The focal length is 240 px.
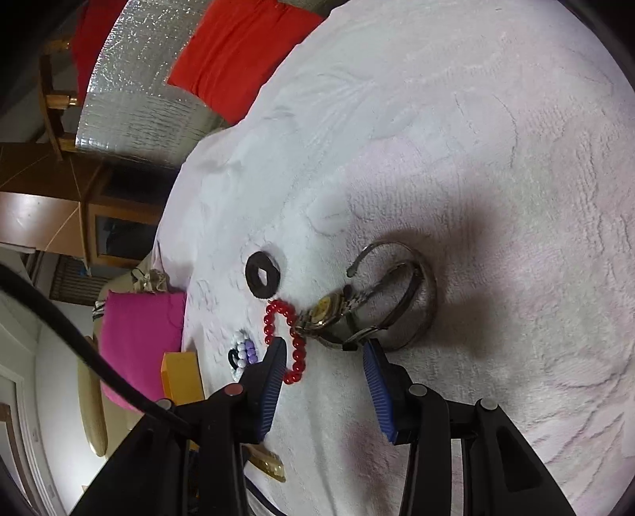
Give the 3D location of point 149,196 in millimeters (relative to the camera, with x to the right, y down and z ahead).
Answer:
(-704, -338, 771)

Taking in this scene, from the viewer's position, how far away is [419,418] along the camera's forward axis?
0.065 m

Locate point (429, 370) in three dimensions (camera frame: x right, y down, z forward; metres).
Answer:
(0.054, 0.046, 0.107)

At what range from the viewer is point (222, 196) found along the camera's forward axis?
0.383 meters

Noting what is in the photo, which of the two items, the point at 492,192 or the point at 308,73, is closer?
the point at 492,192

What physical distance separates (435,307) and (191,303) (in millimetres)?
468

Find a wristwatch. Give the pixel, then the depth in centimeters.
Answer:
[330, 314], 15.4 centimeters

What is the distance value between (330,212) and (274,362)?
10.9 cm

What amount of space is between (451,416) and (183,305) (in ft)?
2.113

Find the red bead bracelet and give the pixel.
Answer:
(292, 341)

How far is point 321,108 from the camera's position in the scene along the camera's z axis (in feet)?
0.645

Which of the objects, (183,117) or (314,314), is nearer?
(314,314)

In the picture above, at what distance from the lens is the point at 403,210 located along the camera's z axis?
0.414 feet

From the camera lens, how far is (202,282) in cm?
40.6

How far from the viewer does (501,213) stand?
8.7 centimetres

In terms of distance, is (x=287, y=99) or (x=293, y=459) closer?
(x=293, y=459)

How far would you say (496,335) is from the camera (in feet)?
0.280

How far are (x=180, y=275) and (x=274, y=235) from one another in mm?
548

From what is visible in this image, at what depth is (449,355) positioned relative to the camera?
0.101 metres
